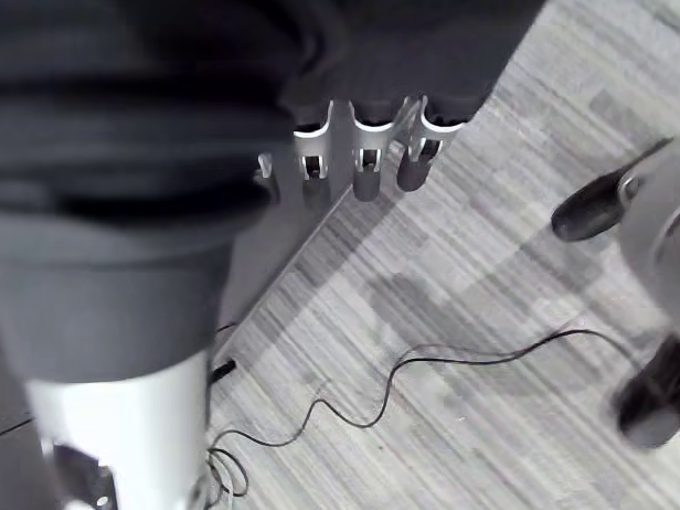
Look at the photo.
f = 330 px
Can you tell how far the surface at (475, 493) is from the camera (cm)?
=> 66.7 cm
If I'm looking through this camera, how far away is the surface at (165, 359) (cm)?
=> 6.2 cm
Say the depth of the surface at (418, 343). In cm, please.
=> 69.0 cm
How much greater is the camera distance to the surface at (332, 448) than to the surface at (482, 74) (cm)?
=> 71.7 cm
